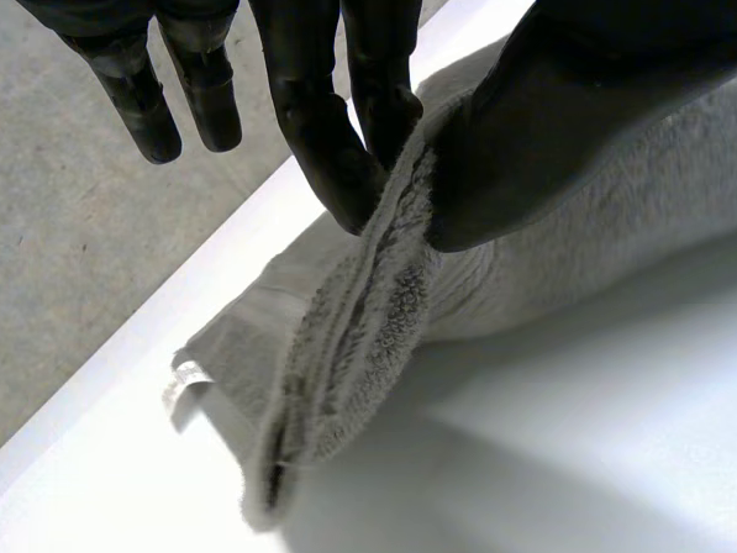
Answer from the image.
From the viewpoint of this photo, the spot at pixel <154, 428> is 37.3 centimeters away.
From the viewpoint of this photo, the spot at pixel <449, 373> is 23.6 centimeters away.
From the viewpoint of this photo, the spot at pixel <203, 280> is 56.4 centimeters away.
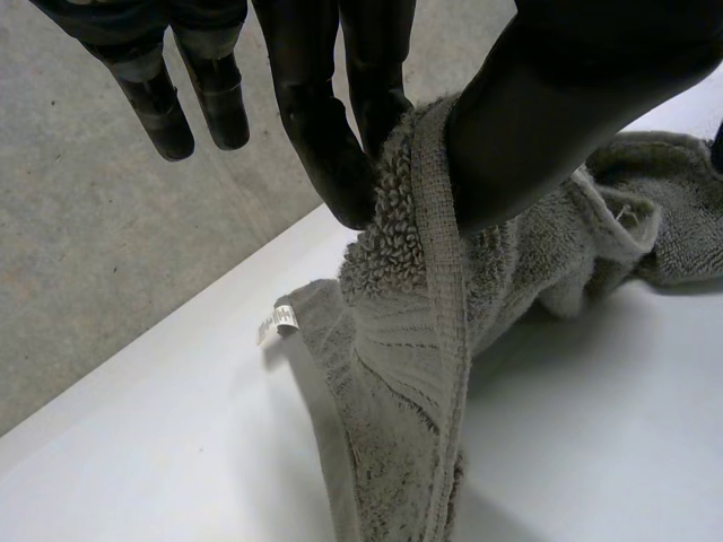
From the viewpoint of this photo, the spot at pixel <534, 343> is 26.0 centimeters away.
From the viewpoint of this photo, the spot at pixel <249, 500> is 27.3 centimeters away.
From the viewpoint of this photo, the spot at pixel <475, 486> is 20.6 centimeters away.
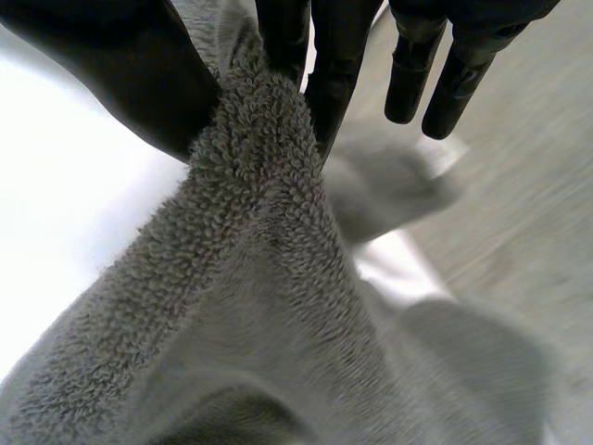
From the viewpoint of this photo, the spot at pixel <498, 217> is 59.3 centimeters away.
From the viewpoint of this photo, the spot at pixel <498, 63> is 63.5 centimeters away.
From the viewpoint of this photo, the spot at pixel <514, 108> is 60.2 centimeters away.
